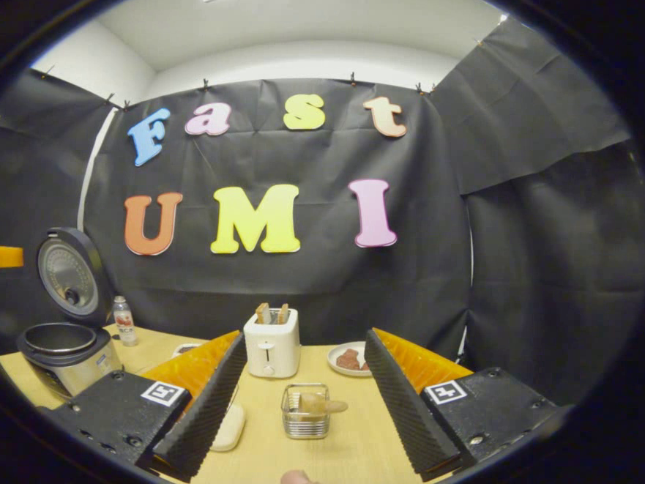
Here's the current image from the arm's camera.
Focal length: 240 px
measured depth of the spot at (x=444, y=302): 893 millimetres
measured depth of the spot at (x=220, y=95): 926 millimetres
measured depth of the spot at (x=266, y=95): 964 millimetres
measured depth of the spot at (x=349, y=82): 1049 millimetres
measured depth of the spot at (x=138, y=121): 794 millimetres
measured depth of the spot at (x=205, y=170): 896 millimetres
